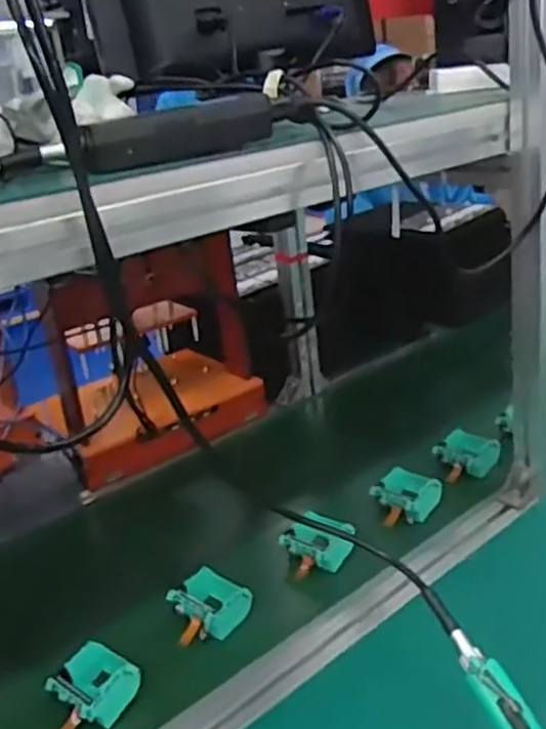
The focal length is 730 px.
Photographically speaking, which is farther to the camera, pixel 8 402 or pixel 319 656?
pixel 8 402

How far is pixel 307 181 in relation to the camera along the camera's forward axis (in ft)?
2.196

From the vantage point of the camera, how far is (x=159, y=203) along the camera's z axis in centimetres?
55.7

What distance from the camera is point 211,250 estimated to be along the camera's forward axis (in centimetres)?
113.1

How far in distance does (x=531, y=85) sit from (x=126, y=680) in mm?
725

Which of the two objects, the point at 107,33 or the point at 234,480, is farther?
the point at 234,480

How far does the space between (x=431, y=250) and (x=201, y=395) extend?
56.2cm

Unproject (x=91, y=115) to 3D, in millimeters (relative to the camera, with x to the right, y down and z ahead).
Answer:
(-162, -222, 641)

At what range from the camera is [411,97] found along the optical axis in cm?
106.4

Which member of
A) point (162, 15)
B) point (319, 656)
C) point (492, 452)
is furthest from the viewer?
point (492, 452)

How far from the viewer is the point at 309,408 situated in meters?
1.317

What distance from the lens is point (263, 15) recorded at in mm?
900

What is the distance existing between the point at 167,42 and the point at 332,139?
314mm

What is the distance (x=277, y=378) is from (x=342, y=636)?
60.0 centimetres

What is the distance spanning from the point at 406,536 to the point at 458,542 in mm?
70

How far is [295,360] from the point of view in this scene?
50.85 inches

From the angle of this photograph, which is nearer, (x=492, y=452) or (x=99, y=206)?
(x=99, y=206)

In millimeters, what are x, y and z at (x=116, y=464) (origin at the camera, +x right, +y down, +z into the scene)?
(-233, 148, 1110)

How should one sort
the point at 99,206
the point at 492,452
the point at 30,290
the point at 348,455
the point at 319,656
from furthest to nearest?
1. the point at 348,455
2. the point at 492,452
3. the point at 30,290
4. the point at 319,656
5. the point at 99,206

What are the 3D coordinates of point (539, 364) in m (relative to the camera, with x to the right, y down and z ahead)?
(0.321, -0.001, 0.883)

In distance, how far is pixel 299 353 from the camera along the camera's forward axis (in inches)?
50.41

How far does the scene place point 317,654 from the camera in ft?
2.472

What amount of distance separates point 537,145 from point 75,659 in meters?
0.715
